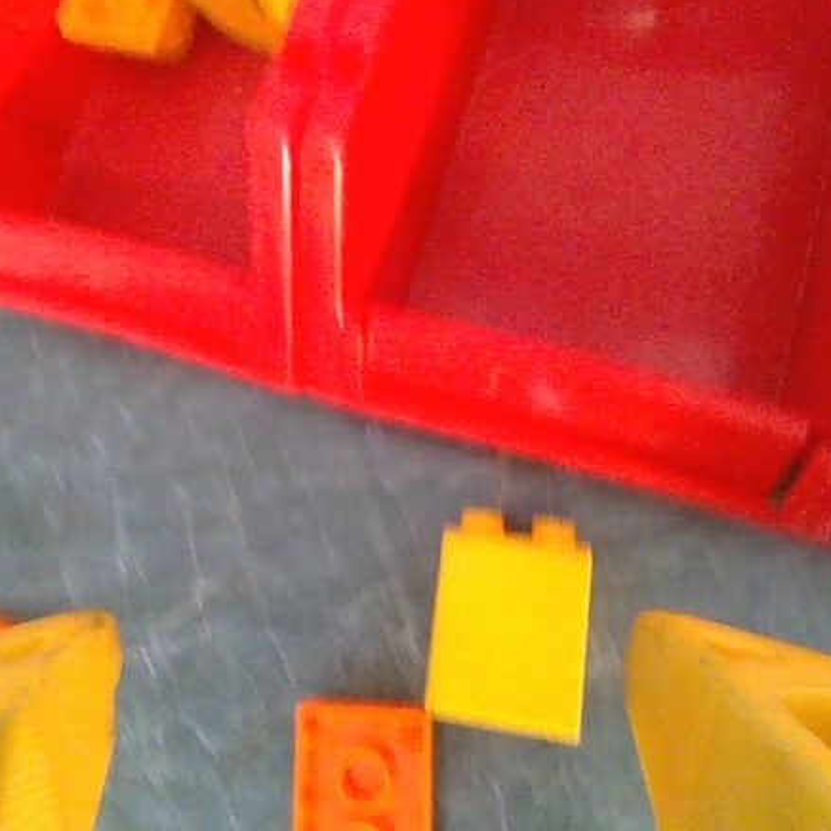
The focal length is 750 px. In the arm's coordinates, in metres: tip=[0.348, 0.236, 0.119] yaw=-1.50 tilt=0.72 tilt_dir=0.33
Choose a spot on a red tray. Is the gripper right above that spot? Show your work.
Red tray: pixel (326, 326)
Spot straight below the gripper: (447, 607)
Error right in the image ≈ -0.022 m
Error up in the image ≈ 0.059 m
Image right, in the arm's axes = (cos(yaw), sin(yaw)) = (cos(-1.50), sin(-1.50)) = (0.071, -0.997)
Image up, in the arm's axes = (-sin(yaw), cos(yaw)) = (0.997, 0.071)
Move = error right * image right + error up * image up = -0.022 * (0.071, -0.997) + 0.059 * (0.997, 0.071) = (0.057, 0.026) m
Goal = tip + move = (0.348, 0.236) + (0.057, 0.026) = (0.405, 0.262) m
Length of the move = sqrt(0.057^2 + 0.026^2) = 0.063 m
Lined up (within 0.02 m)? 0.063 >= 0.02, so no
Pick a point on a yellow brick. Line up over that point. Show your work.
Yellow brick: pixel (511, 626)
Spot straight below the gripper: (447, 607)
Error right in the image ≈ 0.014 m
Error up in the image ≈ -0.004 m
Image right, in the arm's axes = (cos(yaw), sin(yaw)) = (cos(-1.50), sin(-1.50)) = (0.071, -0.997)
Image up, in the arm's axes = (-sin(yaw), cos(yaw)) = (0.997, 0.071)
Move = error right * image right + error up * image up = 0.014 * (0.071, -0.997) + (-0.004) * (0.997, 0.071) = (-0.003, -0.014) m
Goal = tip + move = (0.348, 0.236) + (-0.003, -0.014) = (0.345, 0.222) m
Length of the move = sqrt((-0.003)^2 + (-0.014)^2) = 0.014 m
Already lined up (within 0.02 m)? 0.014 < 0.02, so yes
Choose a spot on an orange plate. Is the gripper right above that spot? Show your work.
Orange plate: pixel (364, 774)
Spot straight below the gripper: (447, 607)
Error right in the image ≈ -0.023 m
Error up in the image ≈ -0.039 m
Image right, in the arm's axes = (cos(yaw), sin(yaw)) = (cos(-1.50), sin(-1.50)) = (0.071, -0.997)
Image up, in the arm's axes = (-sin(yaw), cos(yaw)) = (0.997, 0.071)
Move = error right * image right + error up * image up = -0.023 * (0.071, -0.997) + (-0.039) * (0.997, 0.071) = (-0.041, 0.020) m
Goal = tip + move = (0.348, 0.236) + (-0.041, 0.020) = (0.307, 0.256) m
Length of the move = sqrt((-0.041)^2 + 0.020^2) = 0.046 m
Lined up (within 0.02 m)? 0.046 >= 0.02, so no
